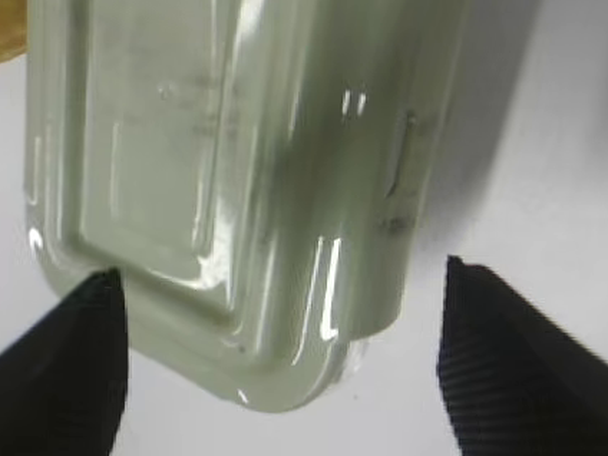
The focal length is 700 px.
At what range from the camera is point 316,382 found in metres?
0.16

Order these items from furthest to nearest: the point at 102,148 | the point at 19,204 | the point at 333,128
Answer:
the point at 19,204, the point at 102,148, the point at 333,128

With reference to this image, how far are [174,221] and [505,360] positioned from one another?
0.09 meters

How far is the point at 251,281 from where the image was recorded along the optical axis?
0.15m

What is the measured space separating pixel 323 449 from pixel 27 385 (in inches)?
6.65

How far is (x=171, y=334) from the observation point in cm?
17.4

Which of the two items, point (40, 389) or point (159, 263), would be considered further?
point (159, 263)

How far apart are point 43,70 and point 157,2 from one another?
0.136 ft

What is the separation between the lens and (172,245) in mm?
163

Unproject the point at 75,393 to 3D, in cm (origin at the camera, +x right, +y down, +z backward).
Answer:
(-3.0, 2.2, -9.6)

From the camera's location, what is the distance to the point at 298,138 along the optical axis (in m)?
0.14

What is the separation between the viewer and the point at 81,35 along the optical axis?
0.518ft

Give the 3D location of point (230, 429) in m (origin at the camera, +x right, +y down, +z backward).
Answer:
(-0.027, 0.072, -0.260)

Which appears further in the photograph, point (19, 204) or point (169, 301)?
point (19, 204)

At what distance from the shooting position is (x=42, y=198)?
0.18 meters

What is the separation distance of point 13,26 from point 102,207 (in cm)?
8.4

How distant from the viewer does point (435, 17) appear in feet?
0.41

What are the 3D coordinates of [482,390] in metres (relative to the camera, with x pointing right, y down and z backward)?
(0.025, 0.023, -0.104)

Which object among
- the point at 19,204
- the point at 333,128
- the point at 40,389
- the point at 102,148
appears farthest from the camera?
the point at 19,204

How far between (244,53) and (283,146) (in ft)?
0.07

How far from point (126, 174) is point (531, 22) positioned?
101 mm

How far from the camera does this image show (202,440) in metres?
0.27
